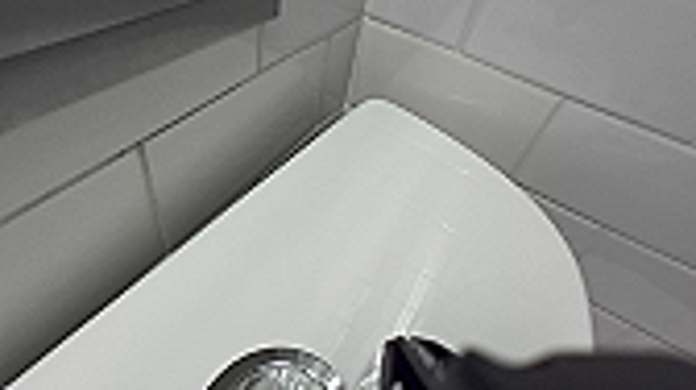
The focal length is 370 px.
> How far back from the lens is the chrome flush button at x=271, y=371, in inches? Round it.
6 in, roughly.
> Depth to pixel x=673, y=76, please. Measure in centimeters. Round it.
23 cm, roughly.
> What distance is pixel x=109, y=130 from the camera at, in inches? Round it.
It's roughly 6 in from the lens.
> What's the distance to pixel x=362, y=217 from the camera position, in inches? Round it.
It's about 9 in away.
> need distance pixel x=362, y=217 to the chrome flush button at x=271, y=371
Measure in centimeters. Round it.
I'd say 10 cm.
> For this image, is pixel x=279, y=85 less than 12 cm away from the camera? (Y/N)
N.
